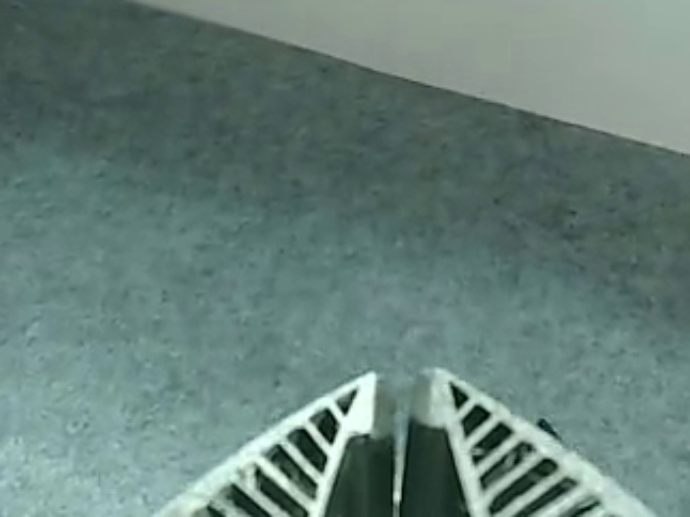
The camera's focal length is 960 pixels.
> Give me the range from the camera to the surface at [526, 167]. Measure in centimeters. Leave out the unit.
54.4
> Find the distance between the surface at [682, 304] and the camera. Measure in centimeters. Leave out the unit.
48.5
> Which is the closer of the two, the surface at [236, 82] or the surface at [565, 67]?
surface at [565, 67]
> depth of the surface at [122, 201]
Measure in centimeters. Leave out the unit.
58.2
